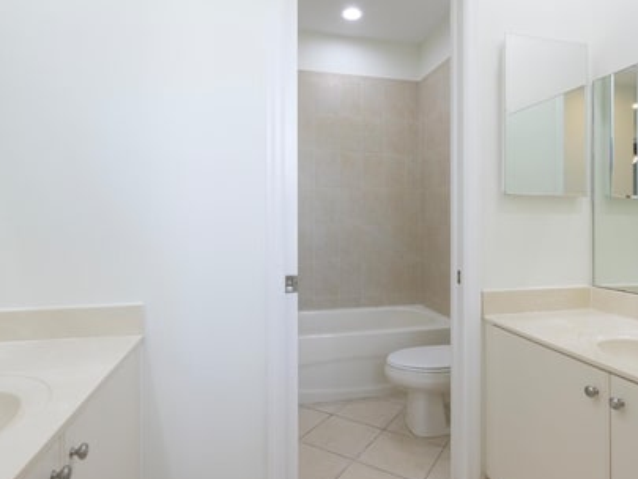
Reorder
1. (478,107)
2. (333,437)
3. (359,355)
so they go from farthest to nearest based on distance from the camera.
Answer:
(359,355), (333,437), (478,107)

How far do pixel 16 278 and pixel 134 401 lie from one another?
0.54m

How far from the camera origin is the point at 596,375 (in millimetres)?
1110

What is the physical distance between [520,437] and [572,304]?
62 centimetres

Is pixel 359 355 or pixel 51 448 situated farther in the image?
pixel 359 355

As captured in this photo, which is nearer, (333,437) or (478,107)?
(478,107)

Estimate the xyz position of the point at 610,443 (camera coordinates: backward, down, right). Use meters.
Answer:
(-1.06, 0.54, 0.77)

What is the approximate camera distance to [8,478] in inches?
24.7

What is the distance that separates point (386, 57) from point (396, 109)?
0.43m

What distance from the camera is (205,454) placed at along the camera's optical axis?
1457 mm

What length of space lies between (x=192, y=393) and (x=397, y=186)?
8.26ft

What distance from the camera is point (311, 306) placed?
3350 millimetres

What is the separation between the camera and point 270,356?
1.48m

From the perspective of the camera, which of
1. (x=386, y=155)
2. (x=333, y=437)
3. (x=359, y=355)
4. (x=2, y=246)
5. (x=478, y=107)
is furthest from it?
(x=386, y=155)

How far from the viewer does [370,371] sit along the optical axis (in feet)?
9.20

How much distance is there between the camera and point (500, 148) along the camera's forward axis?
1655 millimetres

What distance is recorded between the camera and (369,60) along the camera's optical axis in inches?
133

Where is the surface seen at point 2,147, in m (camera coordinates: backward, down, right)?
(-1.33, -0.29, -0.97)

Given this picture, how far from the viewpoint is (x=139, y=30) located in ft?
4.55

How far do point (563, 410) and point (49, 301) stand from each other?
1.64 meters

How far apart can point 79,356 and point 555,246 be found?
177 centimetres

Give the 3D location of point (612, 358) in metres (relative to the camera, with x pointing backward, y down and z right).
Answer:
(-1.12, 0.33, 0.83)

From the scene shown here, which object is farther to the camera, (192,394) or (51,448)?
(192,394)
